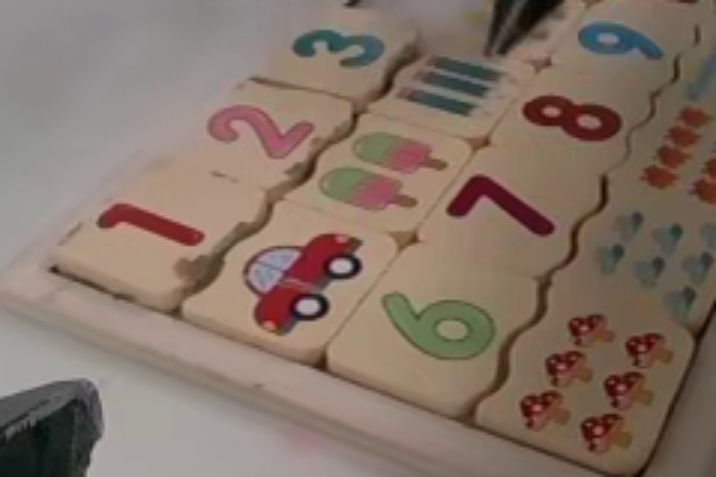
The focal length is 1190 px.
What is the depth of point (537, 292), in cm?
21.5
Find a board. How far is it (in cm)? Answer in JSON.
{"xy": [588, 427], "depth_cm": 18.9}
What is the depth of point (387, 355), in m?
0.201
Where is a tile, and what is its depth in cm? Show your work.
Pixel: (429, 337)
Edges: (365, 300), (505, 353)
Apparent size = √((505 − 365)² + (353 − 300)²) = 150 px
Real size ≈ 2.7 cm
Depth = focal length × real size ÷ apparent size = 1190 × 2.7 ÷ 150 = 21.4 cm
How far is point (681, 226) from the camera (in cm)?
23.0
